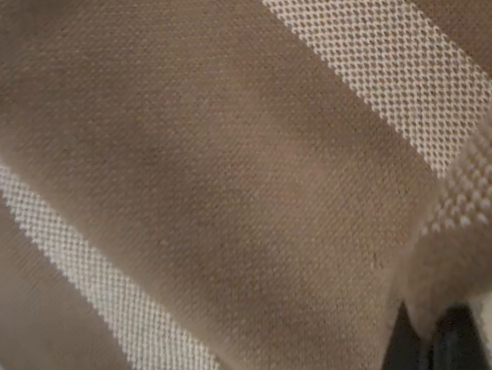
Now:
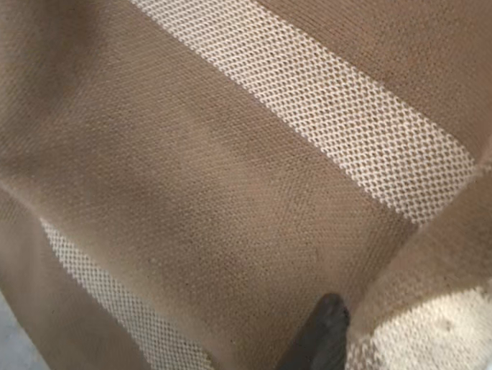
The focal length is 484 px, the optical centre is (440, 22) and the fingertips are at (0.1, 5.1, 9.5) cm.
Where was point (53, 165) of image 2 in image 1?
[34, 104]
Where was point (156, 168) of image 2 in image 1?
[174, 127]
